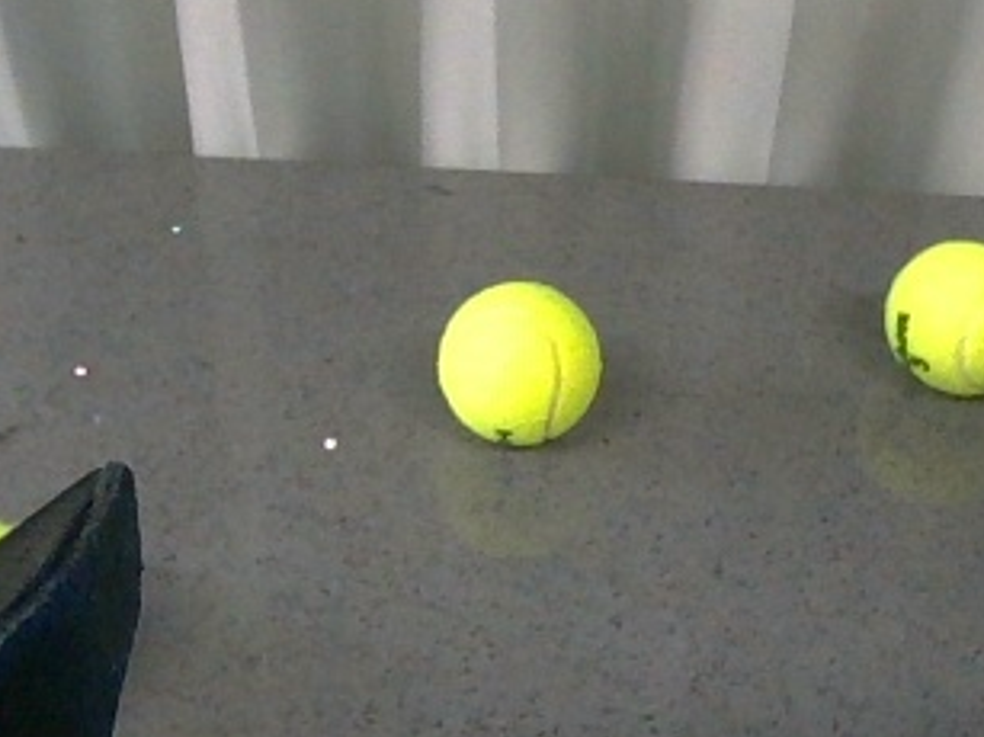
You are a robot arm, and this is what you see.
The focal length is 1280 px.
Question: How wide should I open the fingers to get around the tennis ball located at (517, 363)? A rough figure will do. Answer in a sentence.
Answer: That'd be about 0.07 m.

